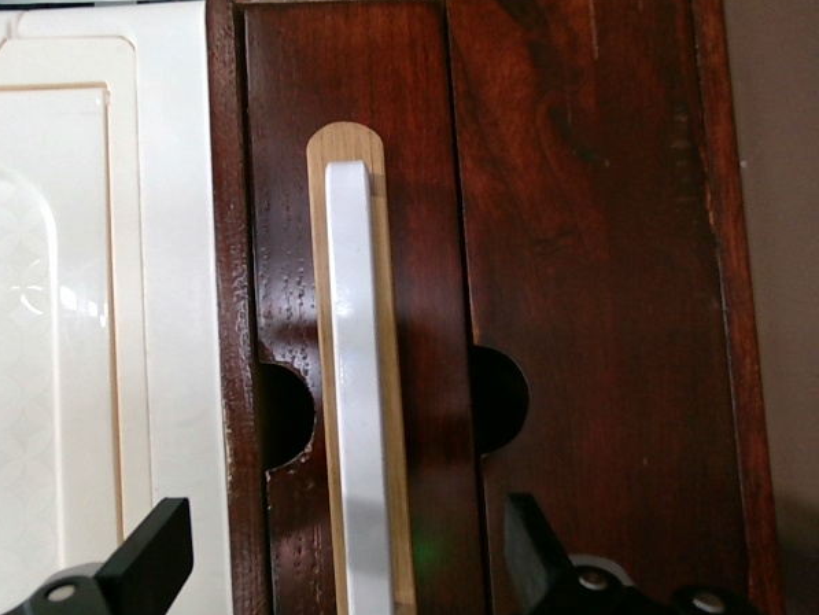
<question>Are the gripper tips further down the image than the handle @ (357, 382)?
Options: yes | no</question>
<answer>yes</answer>
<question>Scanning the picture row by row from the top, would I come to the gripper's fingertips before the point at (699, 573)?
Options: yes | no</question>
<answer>yes</answer>
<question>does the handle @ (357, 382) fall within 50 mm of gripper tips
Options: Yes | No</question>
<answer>Yes</answer>
